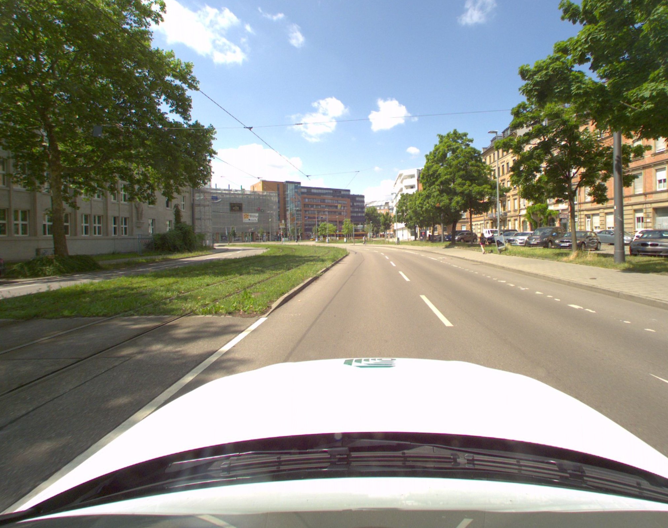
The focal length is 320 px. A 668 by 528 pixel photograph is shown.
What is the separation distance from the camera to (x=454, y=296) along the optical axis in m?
8.00

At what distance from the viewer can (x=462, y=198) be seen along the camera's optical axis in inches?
1096

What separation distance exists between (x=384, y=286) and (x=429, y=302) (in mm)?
2627

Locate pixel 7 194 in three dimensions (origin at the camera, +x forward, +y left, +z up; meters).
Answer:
(25.29, 23.27, 5.04)

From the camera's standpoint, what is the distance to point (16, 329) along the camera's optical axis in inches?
239

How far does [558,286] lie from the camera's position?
9.23 m

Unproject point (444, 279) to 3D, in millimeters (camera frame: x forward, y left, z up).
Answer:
(11069, -3937, -533)

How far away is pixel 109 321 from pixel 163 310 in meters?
0.88

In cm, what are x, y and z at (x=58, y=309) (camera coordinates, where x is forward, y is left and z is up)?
(766, 586, -93)

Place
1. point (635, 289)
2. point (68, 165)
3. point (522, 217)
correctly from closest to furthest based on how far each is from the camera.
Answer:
point (635, 289) < point (68, 165) < point (522, 217)

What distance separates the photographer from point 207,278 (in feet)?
38.8

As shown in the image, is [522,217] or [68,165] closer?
[68,165]

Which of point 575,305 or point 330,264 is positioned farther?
point 330,264

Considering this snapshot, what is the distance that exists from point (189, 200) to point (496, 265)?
43769 millimetres

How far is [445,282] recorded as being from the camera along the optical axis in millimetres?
10377

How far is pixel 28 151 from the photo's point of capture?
22313mm

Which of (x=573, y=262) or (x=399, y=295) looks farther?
(x=573, y=262)

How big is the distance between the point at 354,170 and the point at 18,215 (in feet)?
87.5

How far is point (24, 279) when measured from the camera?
52.4 ft

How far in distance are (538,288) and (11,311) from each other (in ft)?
41.3

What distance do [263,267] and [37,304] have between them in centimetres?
782

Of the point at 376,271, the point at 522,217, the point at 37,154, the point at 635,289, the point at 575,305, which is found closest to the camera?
the point at 575,305

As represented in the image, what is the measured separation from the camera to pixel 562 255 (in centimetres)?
1538
